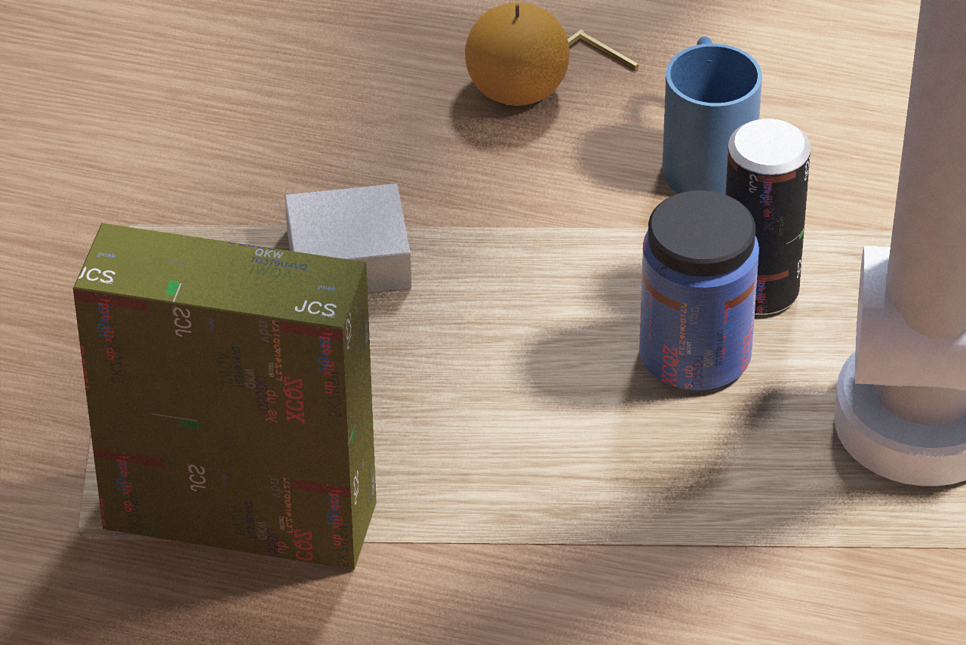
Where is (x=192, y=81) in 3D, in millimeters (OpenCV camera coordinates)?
(-208, -172, 2494)

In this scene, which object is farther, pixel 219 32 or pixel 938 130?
pixel 219 32

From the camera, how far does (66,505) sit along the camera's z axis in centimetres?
220.2

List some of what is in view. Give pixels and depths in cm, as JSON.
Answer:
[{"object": "hex key", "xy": [602, 48], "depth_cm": 251.1}]

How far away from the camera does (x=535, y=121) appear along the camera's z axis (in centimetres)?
246.0

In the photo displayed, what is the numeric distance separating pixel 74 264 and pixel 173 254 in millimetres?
316

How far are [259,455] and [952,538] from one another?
438mm

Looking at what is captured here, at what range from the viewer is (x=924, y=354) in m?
2.142

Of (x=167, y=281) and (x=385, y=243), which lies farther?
(x=385, y=243)

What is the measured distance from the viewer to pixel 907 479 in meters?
2.201

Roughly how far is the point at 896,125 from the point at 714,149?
0.163 meters

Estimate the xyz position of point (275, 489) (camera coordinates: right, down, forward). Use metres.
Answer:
(-0.126, 0.102, 2.123)

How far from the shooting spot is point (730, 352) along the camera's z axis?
2.245m

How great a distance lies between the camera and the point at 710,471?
2.218m

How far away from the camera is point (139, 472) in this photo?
2.140 metres

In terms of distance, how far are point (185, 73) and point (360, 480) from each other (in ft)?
1.569

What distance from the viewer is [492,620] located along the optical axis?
2132 millimetres

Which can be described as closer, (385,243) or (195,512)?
(195,512)
